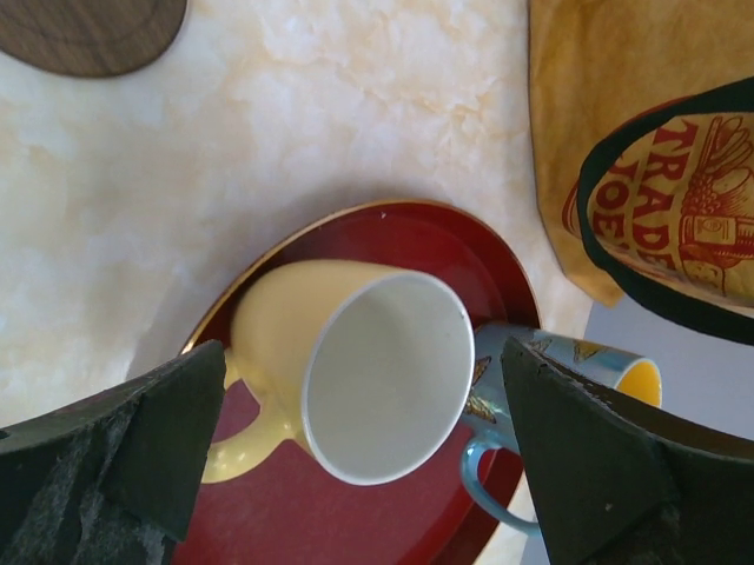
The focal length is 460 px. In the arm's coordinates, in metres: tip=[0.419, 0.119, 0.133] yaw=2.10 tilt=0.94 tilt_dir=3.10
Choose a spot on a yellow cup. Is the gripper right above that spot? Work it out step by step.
Yellow cup: at (351, 352)
Going straight down, the gripper lands at: (238, 303)
Offset right in the picture ≈ 0.042 m
Offset up in the picture ≈ -0.023 m
Picture right, in the arm's axes = (cos(yaw), sin(yaw)) = (cos(2.10), sin(2.10)) = (-0.505, 0.863)
Picture up, in the arm's axes = (-sin(yaw), cos(yaw)) = (-0.863, -0.505)
Move = offset right × picture right + offset up × picture up = 0.042 × (-0.505, 0.863) + (-0.023) × (-0.863, -0.505) = (-0.001, 0.048) m
Target = tip + move = (0.419, 0.119) + (-0.001, 0.048) = (0.418, 0.167) m
Length of the move = √((-0.001)² + 0.048²) = 0.048 m
Lined up (within 0.02 m)? 0.048 ≥ 0.02, so no
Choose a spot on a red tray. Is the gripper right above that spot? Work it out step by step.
Red tray: at (284, 512)
Going straight down, the gripper lands at: (238, 303)
Offset right in the picture ≈ 0.024 m
Offset up in the picture ≈ -0.129 m
Picture right, in the arm's axes = (cos(yaw), sin(yaw)) = (cos(2.10), sin(2.10)) = (-0.505, 0.863)
Picture up, in the arm's axes = (-sin(yaw), cos(yaw)) = (-0.863, -0.505)
Move = offset right × picture right + offset up × picture up = 0.024 × (-0.505, 0.863) + (-0.129) × (-0.863, -0.505) = (0.099, 0.086) m
Target = tip + move = (0.419, 0.119) + (0.099, 0.086) = (0.518, 0.205) m
Length of the move = √(0.099² + 0.086²) = 0.131 m
Lined up (within 0.02 m)? 0.131 ≥ 0.02, so no
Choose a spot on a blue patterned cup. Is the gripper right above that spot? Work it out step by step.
Blue patterned cup: at (624, 371)
Going straight down, the gripper lands at: (238, 303)
Offset right in the picture ≈ 0.175 m
Offset up in the picture ≈ -0.039 m
Picture right, in the arm's axes = (cos(yaw), sin(yaw)) = (cos(2.10), sin(2.10)) = (-0.505, 0.863)
Picture up, in the arm's axes = (-sin(yaw), cos(yaw)) = (-0.863, -0.505)
Move = offset right × picture right + offset up × picture up = 0.175 × (-0.505, 0.863) + (-0.039) × (-0.863, -0.505) = (-0.055, 0.171) m
Target = tip + move = (0.419, 0.119) + (-0.055, 0.171) = (0.364, 0.290) m
Length of the move = √((-0.055)² + 0.171²) = 0.180 m
Lined up (within 0.02 m)? 0.180 ≥ 0.02, so no
